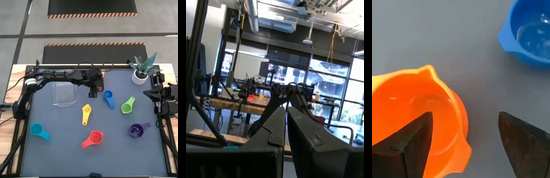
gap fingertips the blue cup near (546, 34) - 93 mm
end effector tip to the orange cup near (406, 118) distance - 64 mm
